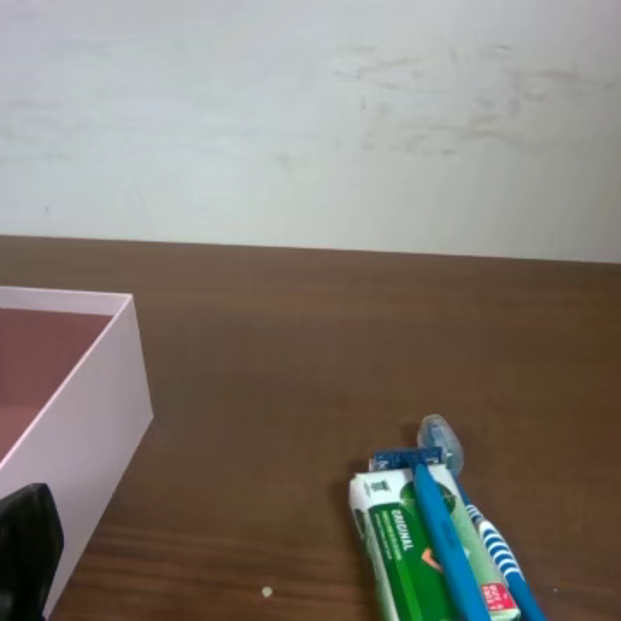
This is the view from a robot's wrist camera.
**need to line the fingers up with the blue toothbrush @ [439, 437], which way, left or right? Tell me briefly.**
That's right.

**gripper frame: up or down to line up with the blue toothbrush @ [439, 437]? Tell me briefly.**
You'd move down.

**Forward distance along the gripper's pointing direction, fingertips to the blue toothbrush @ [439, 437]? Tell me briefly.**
Still 195 mm.

